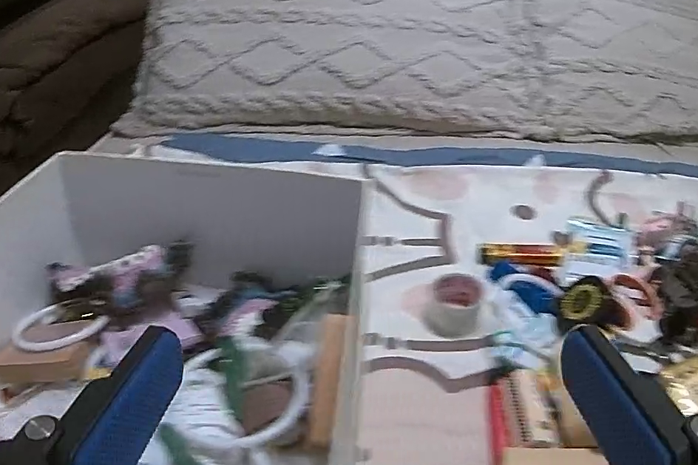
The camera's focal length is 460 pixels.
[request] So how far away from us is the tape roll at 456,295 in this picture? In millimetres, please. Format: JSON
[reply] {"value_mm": 346}
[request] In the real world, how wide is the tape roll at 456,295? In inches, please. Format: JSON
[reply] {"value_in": 1.5}
